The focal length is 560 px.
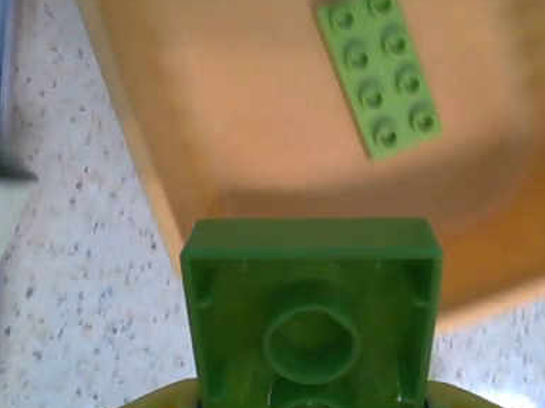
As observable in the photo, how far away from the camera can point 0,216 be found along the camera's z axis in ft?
0.629

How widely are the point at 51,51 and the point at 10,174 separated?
0.055 meters

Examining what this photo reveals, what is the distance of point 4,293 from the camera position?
0.231m

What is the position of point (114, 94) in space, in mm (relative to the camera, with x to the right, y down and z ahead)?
(-46, -32, 164)

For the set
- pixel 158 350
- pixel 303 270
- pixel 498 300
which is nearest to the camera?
pixel 303 270

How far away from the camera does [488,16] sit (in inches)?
8.84

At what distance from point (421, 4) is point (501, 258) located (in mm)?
107

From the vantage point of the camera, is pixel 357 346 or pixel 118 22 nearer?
pixel 357 346

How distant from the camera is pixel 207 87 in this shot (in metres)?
0.222

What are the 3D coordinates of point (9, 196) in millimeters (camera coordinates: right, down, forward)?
(-87, -2, 189)

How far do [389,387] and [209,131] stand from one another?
0.166 metres

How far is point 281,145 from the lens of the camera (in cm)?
22.7

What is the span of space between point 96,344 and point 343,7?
0.171 meters

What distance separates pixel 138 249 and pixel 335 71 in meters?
0.109

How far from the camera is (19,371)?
23.6 centimetres

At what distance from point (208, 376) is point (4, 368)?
0.200 metres

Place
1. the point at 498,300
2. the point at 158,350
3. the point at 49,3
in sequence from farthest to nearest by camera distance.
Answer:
the point at 158,350 > the point at 49,3 > the point at 498,300

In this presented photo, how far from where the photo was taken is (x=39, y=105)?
22.3cm

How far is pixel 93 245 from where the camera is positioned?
0.231 metres

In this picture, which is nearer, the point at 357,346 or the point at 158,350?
the point at 357,346

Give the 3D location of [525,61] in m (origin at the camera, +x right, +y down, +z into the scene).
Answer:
(0.104, -0.058, 0.221)

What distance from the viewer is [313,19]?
221 mm

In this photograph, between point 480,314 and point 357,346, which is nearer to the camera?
point 357,346
